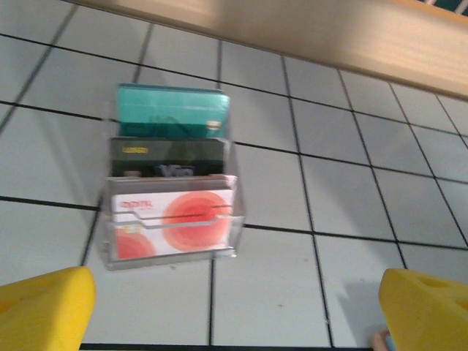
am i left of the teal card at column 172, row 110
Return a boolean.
False
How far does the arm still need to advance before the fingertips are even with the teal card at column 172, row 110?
16.9 centimetres.
